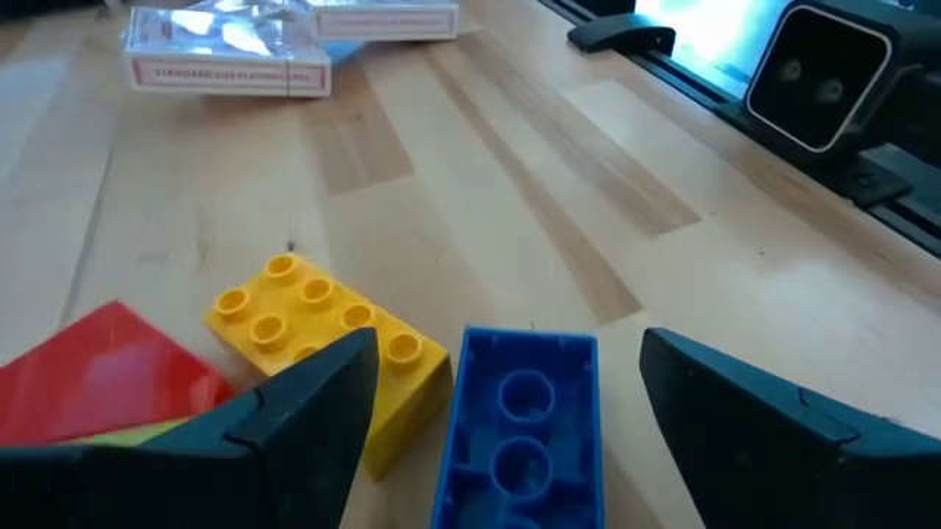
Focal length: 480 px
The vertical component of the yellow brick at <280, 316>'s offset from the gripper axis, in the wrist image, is 0.4 centimetres up.
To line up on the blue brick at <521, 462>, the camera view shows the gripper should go down.
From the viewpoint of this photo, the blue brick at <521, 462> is 10.0 centimetres away.
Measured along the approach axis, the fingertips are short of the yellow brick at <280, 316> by 1.0 centimetres.
